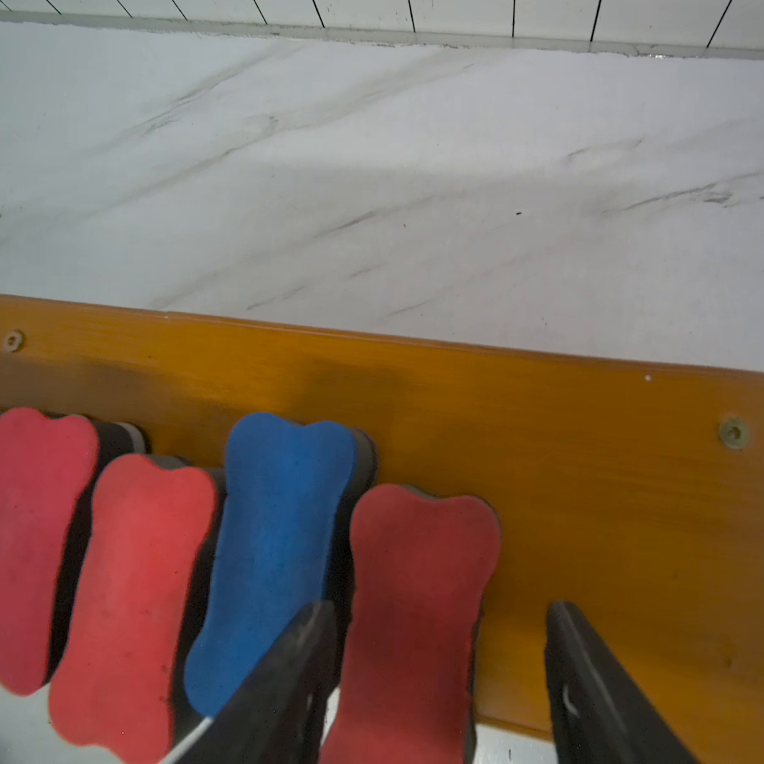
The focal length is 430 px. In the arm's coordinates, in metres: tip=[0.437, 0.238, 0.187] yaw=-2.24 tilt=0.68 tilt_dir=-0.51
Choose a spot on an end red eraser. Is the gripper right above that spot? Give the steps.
End red eraser: pixel (418, 561)
Going straight down, the gripper lands at: (443, 620)
Error right in the picture ≈ -0.007 m
Error up in the picture ≈ 0.012 m
Picture right, in the arm's axes = (cos(yaw), sin(yaw)) = (cos(-2.24), sin(-2.24)) = (-0.620, -0.784)
Picture up, in the arm's axes = (-sin(yaw), cos(yaw)) = (0.784, -0.620)
Move = error right * picture right + error up * picture up = -0.007 * (-0.620, -0.784) + 0.012 * (0.784, -0.620) = (0.014, -0.002) m
Target = tip + move = (0.437, 0.238) + (0.014, -0.002) = (0.451, 0.236) m
Distance to move = sqrt(0.014^2 + (-0.002)^2) = 0.014 m
Lined up (within 0.02 m)? 0.014 < 0.02, so yes
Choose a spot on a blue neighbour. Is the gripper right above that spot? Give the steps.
Blue neighbour: pixel (279, 528)
Going straight down, the gripper lands at: (443, 620)
Error right in the picture ≈ -0.043 m
Error up in the picture ≈ 0.018 m
Picture right, in the arm's axes = (cos(yaw), sin(yaw)) = (cos(-2.24), sin(-2.24)) = (-0.620, -0.784)
Picture up, in the arm's axes = (-sin(yaw), cos(yaw)) = (0.784, -0.620)
Move = error right * picture right + error up * picture up = -0.043 * (-0.620, -0.784) + 0.018 * (0.784, -0.620) = (0.041, 0.023) m
Target = tip + move = (0.437, 0.238) + (0.041, 0.023) = (0.478, 0.261) m
Distance to move = sqrt(0.041^2 + 0.023^2) = 0.047 m
Lined up (within 0.02 m)? 0.047 >= 0.02, so no
